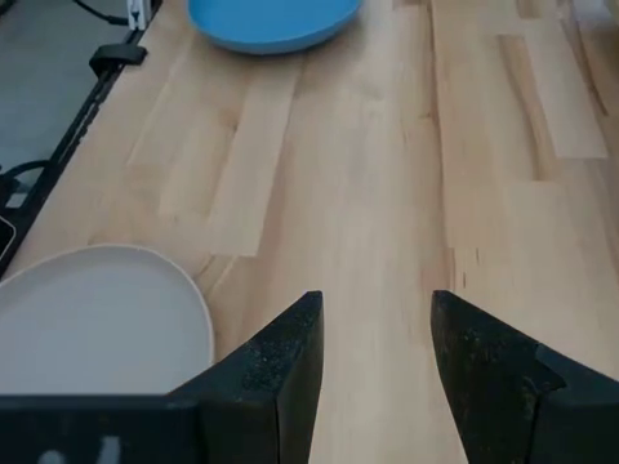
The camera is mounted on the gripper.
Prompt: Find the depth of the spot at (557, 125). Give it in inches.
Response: 13.5 inches or so.

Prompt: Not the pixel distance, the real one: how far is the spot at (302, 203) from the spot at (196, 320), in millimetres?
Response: I'd say 118 millimetres.

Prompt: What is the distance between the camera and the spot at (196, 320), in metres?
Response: Close to 0.280 metres.

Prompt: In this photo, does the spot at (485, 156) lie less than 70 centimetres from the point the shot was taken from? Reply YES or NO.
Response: YES

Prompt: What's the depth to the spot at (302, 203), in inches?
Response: About 13.1 inches.

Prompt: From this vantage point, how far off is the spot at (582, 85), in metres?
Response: I'd say 0.367 metres.

